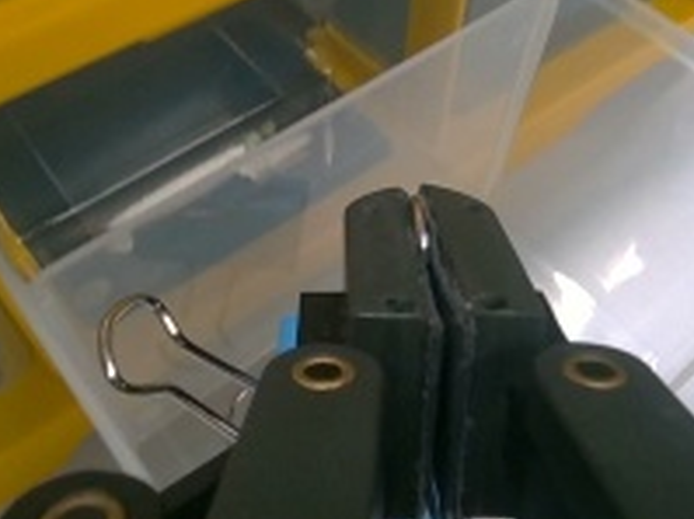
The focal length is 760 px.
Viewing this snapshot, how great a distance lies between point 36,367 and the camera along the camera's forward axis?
0.178 metres

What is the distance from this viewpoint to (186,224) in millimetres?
126

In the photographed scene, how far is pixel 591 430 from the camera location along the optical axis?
0.065 meters

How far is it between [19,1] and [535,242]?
168 mm

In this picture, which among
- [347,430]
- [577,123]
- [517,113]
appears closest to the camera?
[347,430]

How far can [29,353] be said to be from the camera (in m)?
0.174

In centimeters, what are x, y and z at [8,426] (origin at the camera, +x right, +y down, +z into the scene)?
(-7.7, 3.8, 17.3)

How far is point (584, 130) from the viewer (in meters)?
0.261

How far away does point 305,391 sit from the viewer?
0.071 meters

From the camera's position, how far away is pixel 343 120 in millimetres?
127

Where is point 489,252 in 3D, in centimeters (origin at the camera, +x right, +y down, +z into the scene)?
(1.7, -0.1, 9.3)

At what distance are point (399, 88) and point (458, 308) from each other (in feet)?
0.218

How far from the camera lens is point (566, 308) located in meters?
0.223

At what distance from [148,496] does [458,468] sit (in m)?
0.036

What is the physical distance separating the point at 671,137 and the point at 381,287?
213mm

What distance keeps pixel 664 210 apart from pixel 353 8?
118 mm

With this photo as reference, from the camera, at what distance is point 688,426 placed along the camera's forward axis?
0.216ft

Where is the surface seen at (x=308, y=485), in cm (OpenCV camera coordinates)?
(-0.3, 1.7, 5.9)

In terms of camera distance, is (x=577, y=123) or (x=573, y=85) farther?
(x=577, y=123)

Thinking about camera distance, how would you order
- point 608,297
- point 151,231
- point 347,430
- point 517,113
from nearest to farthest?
point 347,430 < point 151,231 < point 517,113 < point 608,297

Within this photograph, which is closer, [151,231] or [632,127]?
[151,231]
